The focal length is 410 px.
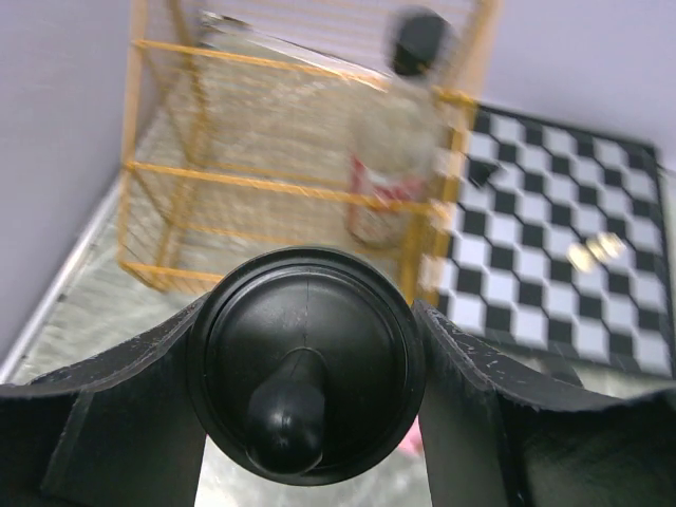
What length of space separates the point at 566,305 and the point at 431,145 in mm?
289

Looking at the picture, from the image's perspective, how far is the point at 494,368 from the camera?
0.085 metres

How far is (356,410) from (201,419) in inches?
1.59

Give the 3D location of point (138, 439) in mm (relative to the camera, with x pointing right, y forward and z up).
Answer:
(-38, 80, -36)

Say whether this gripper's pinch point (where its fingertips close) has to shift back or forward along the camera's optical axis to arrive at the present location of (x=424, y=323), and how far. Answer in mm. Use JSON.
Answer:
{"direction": "back", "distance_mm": 30}

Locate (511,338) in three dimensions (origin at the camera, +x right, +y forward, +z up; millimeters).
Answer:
(188, 442, -88)

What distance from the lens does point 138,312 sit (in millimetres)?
434

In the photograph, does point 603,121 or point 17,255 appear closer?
point 17,255

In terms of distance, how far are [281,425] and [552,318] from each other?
0.455 meters

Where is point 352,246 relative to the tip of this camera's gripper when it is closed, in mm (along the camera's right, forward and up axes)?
(24, 318, 28)

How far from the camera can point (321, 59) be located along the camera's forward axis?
566 millimetres

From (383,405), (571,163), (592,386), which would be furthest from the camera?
(571,163)

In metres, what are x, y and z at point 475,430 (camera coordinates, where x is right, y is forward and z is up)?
(0.026, 0.076, -0.032)

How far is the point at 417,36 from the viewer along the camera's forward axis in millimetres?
215

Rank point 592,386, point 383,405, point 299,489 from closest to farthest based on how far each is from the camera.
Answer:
1. point 383,405
2. point 299,489
3. point 592,386

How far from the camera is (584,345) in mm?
448

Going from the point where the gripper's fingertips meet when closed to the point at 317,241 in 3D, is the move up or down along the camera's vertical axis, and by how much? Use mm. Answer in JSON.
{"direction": "up", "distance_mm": 35}

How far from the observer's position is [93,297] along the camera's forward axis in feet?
1.423

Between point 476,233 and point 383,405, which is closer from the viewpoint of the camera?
point 383,405

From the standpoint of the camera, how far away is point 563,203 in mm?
503

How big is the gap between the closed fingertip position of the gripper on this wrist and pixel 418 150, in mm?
176

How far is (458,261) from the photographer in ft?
1.524

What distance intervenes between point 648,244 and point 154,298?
1.899 feet

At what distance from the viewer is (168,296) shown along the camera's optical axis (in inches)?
17.40

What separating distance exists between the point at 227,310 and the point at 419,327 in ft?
0.185

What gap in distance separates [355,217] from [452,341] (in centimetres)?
29.3

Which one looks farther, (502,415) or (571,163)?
(571,163)
